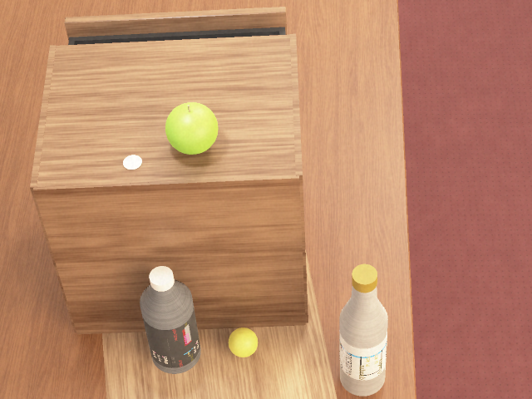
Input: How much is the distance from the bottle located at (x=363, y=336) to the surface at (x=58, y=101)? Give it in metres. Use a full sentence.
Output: The direct distance between the bottle located at (x=363, y=336) and the surface at (x=58, y=101) works out to 0.48 m.
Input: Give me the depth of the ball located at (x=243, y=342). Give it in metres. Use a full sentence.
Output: From the viewpoint of this photo, the ball located at (x=243, y=342) is 1.62 m away.
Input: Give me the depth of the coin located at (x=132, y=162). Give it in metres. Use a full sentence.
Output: Along the camera's viewing axis, the coin located at (x=132, y=162) is 1.46 m out.
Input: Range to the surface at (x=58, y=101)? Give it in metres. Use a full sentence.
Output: The camera is separated from the surface at (x=58, y=101) by 1.53 m.
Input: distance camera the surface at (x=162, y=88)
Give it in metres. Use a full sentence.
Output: Measured from the camera, the surface at (x=162, y=88) is 1.54 m away.
